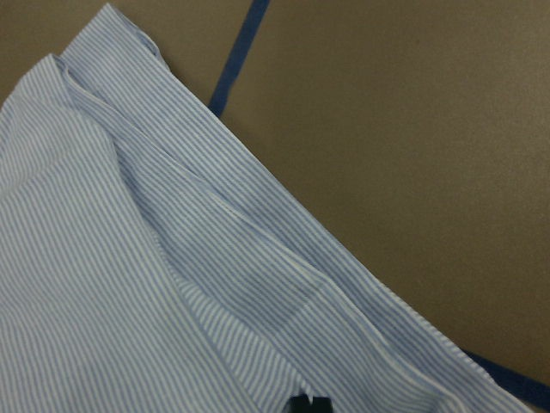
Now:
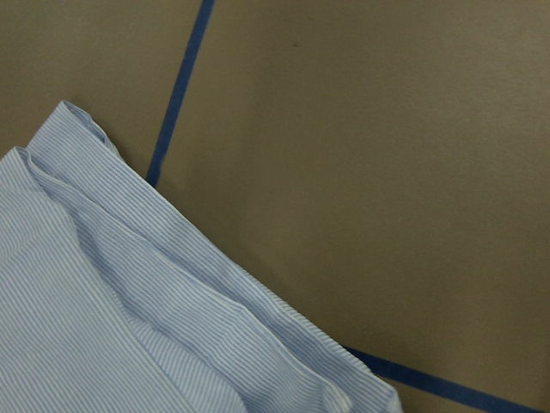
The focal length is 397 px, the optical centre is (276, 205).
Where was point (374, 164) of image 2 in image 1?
[530, 112]
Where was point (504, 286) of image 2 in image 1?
out of view
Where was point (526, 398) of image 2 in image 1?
out of view
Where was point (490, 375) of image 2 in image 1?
out of view
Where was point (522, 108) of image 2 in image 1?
out of view
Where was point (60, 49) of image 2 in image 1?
out of view
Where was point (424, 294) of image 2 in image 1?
out of view
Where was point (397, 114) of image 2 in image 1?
out of view
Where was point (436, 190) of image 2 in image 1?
out of view
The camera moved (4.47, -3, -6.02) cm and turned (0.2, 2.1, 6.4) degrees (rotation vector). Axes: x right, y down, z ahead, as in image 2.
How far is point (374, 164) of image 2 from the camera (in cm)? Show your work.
Same point in image 1: (530, 112)
Lens distortion: small
With the camera's turn undone = (530, 112) rotated by (-0.2, -2.1, -6.4) degrees = (498, 89)
Parallax in x = 498 - 374 = 124 px
Pixels from centre = 498 - 276 = 222 px
Depth = (focal length · move right - pixels from centre · move ahead) / parallax = (397 · 4.47 - 222 · (-6.02)) / 124 = (1774.59 - (-1336.44)) / 124 = 3111.03 / 124 = 25.1 cm
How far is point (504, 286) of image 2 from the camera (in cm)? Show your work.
Same point in image 1: out of view, so can't triangulate
Depth ≈ 22.5 cm
